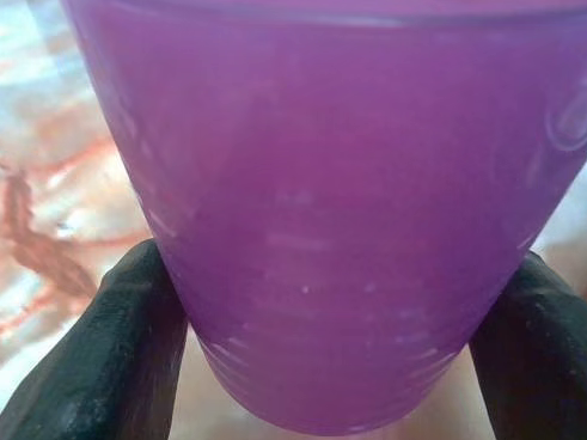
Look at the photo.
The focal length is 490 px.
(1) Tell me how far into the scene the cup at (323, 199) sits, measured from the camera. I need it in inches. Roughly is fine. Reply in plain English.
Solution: The depth of the cup at (323, 199) is 2 inches.
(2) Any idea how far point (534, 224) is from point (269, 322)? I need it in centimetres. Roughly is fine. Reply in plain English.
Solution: From point (534, 224) to point (269, 322) it is 4 centimetres.
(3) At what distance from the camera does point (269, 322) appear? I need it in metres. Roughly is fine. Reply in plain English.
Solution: The z-distance from the camera to point (269, 322) is 0.06 metres.
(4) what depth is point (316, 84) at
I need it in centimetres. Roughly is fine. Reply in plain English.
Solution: Along the camera's viewing axis, point (316, 84) is 5 centimetres out.
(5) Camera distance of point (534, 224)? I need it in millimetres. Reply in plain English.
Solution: Point (534, 224) has a depth from the camera of 66 millimetres.
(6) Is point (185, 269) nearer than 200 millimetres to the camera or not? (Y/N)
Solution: Y.
